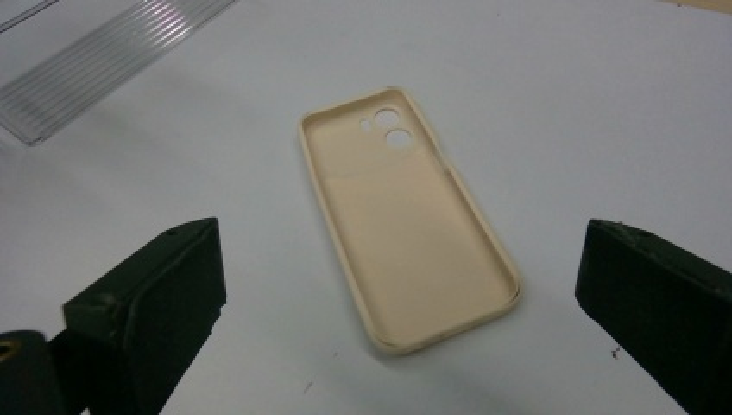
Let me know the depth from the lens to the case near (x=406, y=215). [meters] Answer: around 0.221m
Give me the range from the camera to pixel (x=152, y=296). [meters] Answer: around 0.061m
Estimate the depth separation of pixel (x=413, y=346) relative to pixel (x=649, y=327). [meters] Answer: around 0.108m
